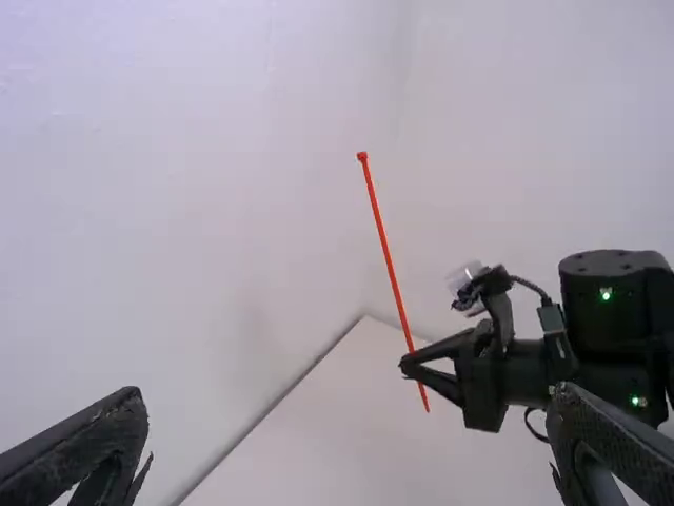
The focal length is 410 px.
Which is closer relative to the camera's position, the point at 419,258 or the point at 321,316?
the point at 321,316

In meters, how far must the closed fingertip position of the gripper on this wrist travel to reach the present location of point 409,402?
0.81

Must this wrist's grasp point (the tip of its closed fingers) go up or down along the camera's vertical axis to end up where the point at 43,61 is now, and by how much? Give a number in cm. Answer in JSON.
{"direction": "up", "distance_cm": 17.8}

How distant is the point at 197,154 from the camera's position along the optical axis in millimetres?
446

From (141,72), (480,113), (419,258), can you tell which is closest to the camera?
(141,72)

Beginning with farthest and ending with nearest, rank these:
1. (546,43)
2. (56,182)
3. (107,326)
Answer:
(546,43) → (107,326) → (56,182)

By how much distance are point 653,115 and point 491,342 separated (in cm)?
61.4

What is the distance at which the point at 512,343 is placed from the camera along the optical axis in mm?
353

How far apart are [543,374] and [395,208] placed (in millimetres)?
695

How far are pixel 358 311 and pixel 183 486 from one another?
0.57 metres

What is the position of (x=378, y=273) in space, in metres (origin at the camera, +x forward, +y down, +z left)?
(1.066, 0.043, -0.084)

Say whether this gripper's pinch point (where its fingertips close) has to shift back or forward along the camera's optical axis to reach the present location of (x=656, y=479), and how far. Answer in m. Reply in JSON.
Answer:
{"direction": "back", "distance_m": 0.031}

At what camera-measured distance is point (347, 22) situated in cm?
61.8

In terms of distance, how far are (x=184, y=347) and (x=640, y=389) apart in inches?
18.86

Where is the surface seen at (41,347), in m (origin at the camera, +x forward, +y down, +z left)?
(0.359, 0.080, 0.269)

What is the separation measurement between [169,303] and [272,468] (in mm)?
357

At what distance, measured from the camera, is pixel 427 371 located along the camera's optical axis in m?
0.40

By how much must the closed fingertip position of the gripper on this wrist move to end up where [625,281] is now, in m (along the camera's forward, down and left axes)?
(0.182, -0.017, -0.189)

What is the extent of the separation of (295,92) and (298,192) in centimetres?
15.0

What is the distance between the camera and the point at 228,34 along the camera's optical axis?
43.3cm

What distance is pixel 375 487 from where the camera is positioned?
2.168 feet

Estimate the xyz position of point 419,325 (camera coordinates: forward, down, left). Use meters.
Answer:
(1.067, 0.176, -0.191)

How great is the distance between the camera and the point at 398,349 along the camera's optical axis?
1.01 meters

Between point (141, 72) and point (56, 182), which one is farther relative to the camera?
point (141, 72)

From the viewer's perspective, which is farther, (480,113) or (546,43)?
(480,113)

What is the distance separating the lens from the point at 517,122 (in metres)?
0.80

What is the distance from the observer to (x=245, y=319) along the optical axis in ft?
2.06
